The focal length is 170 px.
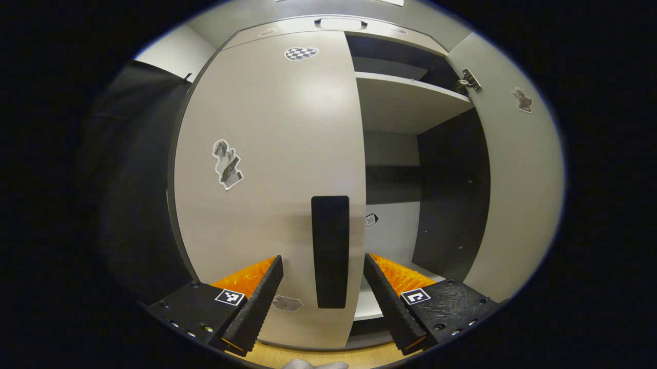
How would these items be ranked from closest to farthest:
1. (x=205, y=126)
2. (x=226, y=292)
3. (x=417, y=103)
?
(x=226, y=292) → (x=205, y=126) → (x=417, y=103)

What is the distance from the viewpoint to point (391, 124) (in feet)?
1.246

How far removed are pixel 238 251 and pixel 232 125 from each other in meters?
0.162

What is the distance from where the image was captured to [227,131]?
152mm

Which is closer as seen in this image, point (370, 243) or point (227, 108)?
point (227, 108)

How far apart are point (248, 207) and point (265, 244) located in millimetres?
47

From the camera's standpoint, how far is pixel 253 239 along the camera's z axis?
155 millimetres

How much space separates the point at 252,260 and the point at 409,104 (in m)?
0.372

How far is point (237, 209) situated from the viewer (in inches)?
6.06

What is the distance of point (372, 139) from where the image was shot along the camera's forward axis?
17.90 inches

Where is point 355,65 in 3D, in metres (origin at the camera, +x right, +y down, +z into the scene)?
(0.067, -0.335, 0.289)

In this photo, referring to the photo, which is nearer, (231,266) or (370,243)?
(231,266)

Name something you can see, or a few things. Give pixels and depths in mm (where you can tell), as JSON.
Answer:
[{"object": "shelves", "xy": [410, 97], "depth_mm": 216}, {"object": "black vertical handle", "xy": [330, 251]}]

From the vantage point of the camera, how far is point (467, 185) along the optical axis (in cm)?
26.1

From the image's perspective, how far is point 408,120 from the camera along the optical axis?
33.5 centimetres

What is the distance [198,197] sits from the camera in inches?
6.01

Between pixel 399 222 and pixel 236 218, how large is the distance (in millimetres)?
446

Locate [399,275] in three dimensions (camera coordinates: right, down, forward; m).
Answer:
(0.053, 0.075, 0.096)
